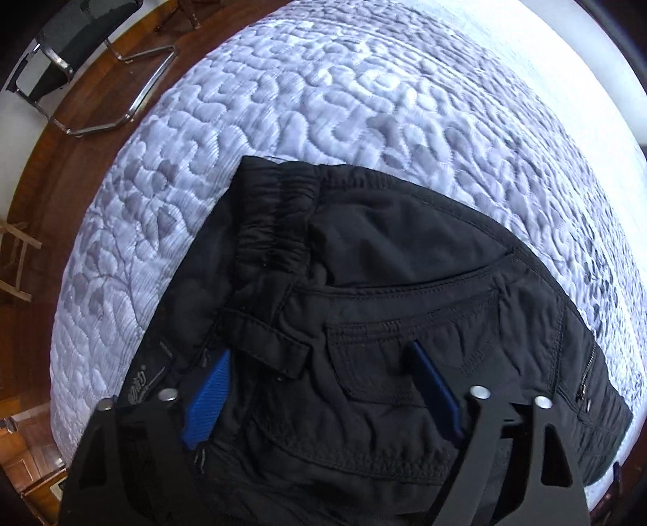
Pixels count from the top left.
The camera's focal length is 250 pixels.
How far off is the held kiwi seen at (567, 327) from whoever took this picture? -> No held kiwi visible.
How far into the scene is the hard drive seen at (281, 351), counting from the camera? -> Hard drive not visible.
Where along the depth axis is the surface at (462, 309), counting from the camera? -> Approx. 118 millimetres.
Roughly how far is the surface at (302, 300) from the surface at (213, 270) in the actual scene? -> Approx. 49 millimetres.
